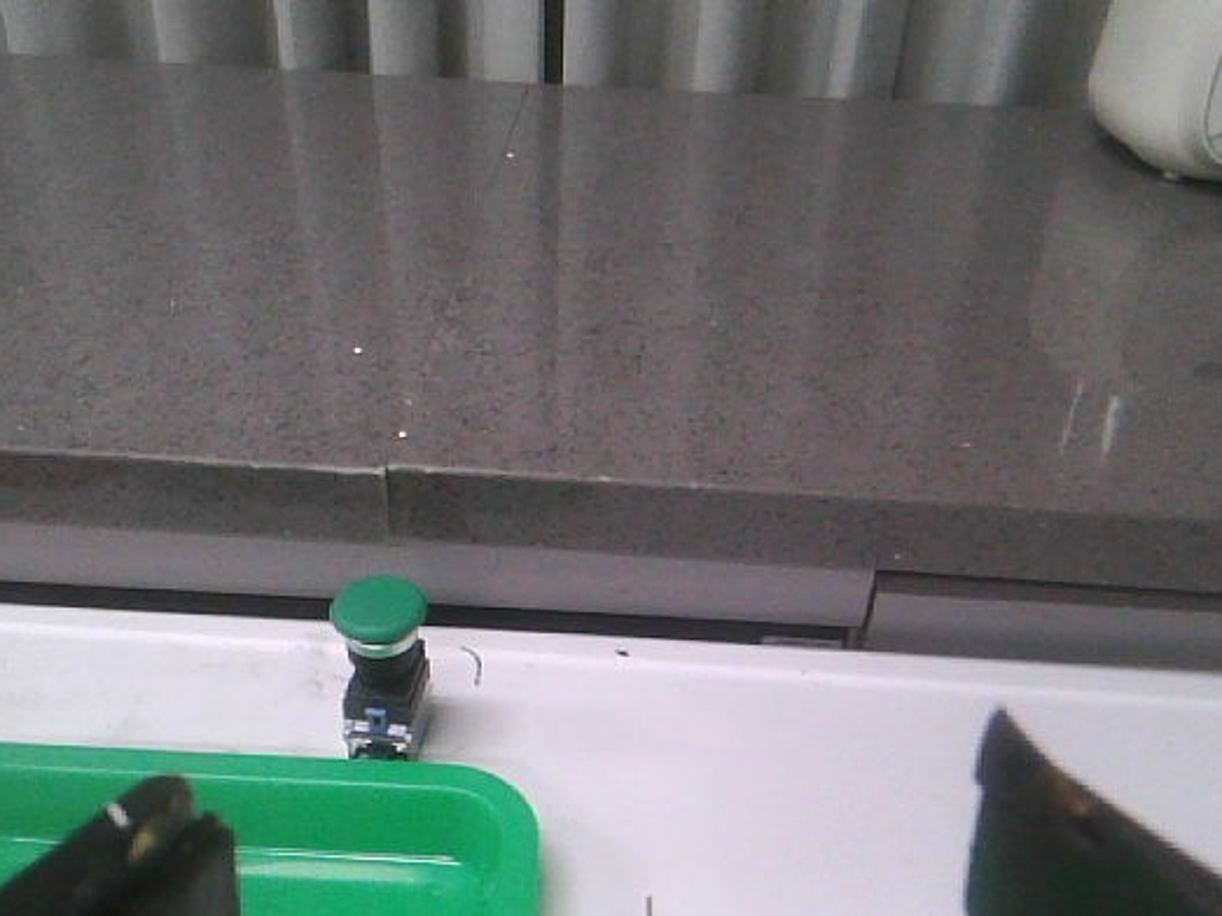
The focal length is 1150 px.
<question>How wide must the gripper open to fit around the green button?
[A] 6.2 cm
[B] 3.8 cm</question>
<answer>[B] 3.8 cm</answer>
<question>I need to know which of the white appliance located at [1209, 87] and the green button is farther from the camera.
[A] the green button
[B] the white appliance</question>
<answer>[B] the white appliance</answer>
